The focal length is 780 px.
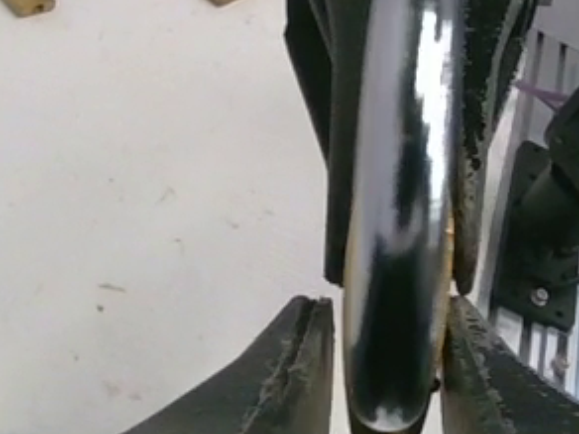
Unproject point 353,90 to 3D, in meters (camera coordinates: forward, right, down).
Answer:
(0.135, 0.011, -0.022)

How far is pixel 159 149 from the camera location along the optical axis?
57.1 centimetres

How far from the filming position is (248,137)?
23.81 inches

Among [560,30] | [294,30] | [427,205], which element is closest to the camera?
[427,205]

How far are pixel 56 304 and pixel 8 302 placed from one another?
0.084ft

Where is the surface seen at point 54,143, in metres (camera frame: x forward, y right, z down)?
(0.547, -0.157, -0.049)

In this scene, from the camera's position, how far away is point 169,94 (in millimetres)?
609

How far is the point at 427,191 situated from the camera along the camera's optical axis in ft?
0.280

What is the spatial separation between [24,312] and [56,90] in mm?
184

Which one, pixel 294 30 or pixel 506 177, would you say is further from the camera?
pixel 506 177

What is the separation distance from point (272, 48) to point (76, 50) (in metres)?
0.163

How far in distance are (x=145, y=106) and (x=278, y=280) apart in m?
0.171

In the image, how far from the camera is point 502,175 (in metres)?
0.678

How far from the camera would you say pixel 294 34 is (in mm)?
187

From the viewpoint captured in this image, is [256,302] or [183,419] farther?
[256,302]

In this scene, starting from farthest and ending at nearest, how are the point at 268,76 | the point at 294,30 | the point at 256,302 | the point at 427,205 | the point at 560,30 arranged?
the point at 560,30 > the point at 268,76 > the point at 256,302 > the point at 294,30 > the point at 427,205

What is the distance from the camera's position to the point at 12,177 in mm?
519

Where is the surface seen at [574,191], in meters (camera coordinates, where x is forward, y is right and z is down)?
(0.576, 0.218, -0.020)

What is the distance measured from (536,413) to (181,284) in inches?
17.05

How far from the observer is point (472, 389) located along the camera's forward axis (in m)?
0.094

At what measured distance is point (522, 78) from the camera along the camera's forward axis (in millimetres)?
783

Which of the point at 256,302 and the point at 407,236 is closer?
the point at 407,236

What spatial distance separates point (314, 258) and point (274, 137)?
11.3 centimetres
